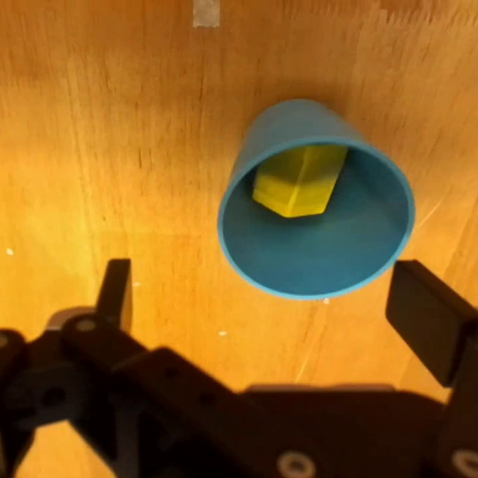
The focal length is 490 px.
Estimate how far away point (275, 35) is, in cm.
24.5
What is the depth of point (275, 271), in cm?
21.7
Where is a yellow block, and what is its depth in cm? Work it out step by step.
Pixel: (297, 174)
Opposite edges: (255, 181), (336, 181)
Size in pixels = 336 - 255 = 81 px
Real size ≈ 3.8 cm
Distance from the camera = focal length · real size / size in pixels = 490 · 3.8 / 81 = 23.0 cm
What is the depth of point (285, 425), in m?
0.075
